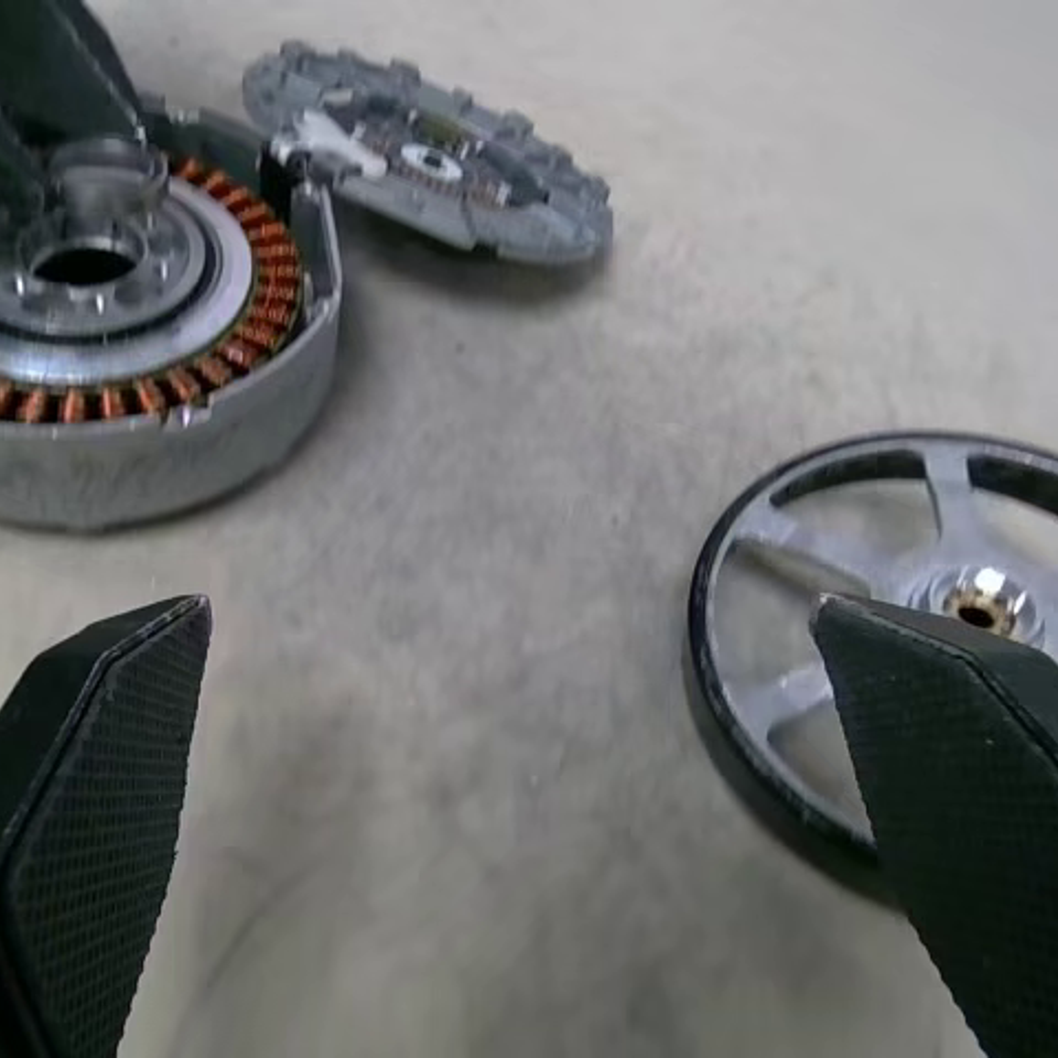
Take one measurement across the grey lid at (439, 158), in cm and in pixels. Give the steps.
True span ≈ 8.5 cm
Endpoints: (248, 74), (611, 234)
Apparent span = √((611 − 248)² + (234 − 74)²) = 397 px
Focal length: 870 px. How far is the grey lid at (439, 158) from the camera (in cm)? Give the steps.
Depth = focal length × true span / apparent span = 870 × 8.5 / 397 = 18.6 cm
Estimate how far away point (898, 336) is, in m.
0.210
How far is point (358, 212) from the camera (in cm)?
20.0
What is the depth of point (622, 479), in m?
0.168
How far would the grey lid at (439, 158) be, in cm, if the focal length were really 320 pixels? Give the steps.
Depth = focal length × true span / apparent span = 320 × 8.5 / 397 = 6.9 cm
